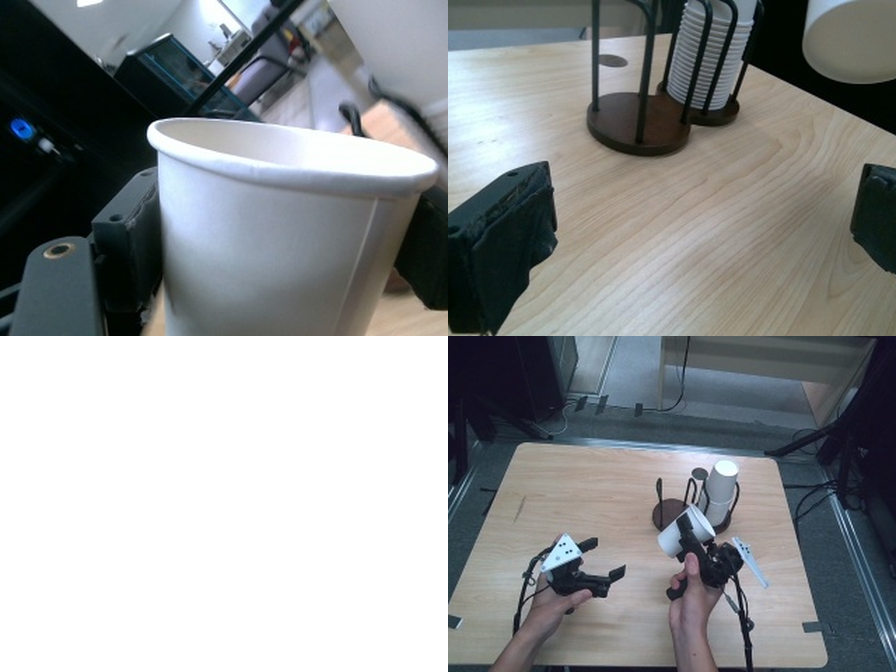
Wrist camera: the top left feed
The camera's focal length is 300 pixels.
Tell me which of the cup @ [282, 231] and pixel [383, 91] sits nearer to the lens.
cup @ [282, 231]
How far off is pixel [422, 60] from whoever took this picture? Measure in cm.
16.3
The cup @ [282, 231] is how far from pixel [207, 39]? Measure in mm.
4790
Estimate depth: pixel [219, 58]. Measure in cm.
448.4
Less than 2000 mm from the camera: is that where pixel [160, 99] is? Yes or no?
yes
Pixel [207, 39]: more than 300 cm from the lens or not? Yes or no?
yes
